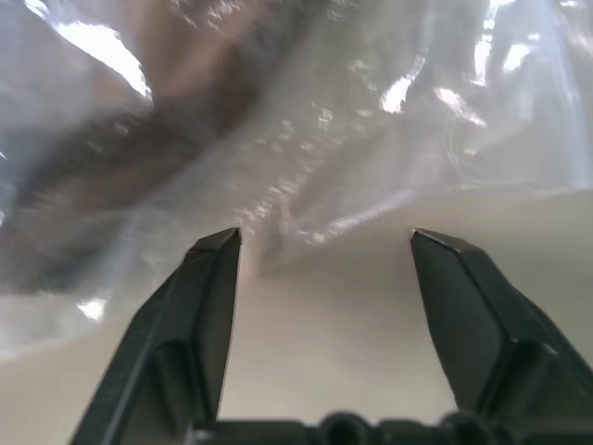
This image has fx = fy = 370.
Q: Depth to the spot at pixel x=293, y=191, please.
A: 101 mm
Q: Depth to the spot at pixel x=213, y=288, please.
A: 71 mm
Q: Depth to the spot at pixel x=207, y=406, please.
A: 70 mm
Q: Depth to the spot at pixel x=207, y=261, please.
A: 75 mm
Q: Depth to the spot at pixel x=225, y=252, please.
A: 81 mm
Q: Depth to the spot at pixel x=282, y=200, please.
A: 102 mm
